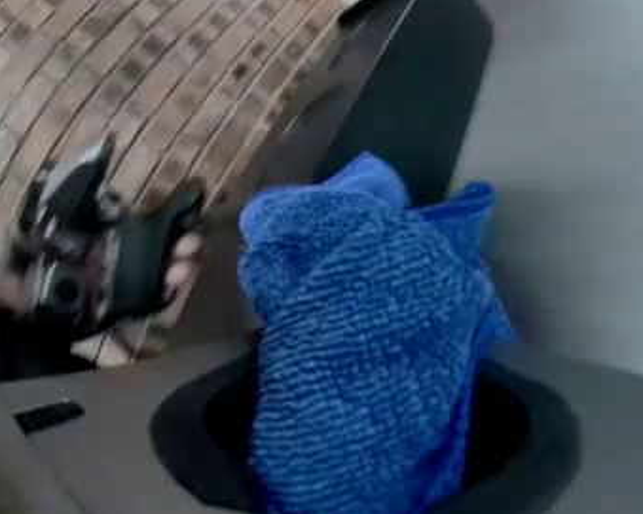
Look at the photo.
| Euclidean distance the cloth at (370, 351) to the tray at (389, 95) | 5in |
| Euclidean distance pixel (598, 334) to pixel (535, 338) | 1in |
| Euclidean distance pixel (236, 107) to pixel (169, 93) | 6in |
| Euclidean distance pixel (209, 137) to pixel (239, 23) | 11in |
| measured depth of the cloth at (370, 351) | 3in |
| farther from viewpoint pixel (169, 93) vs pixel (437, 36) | pixel (169, 93) |
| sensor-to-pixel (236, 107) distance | 22in |
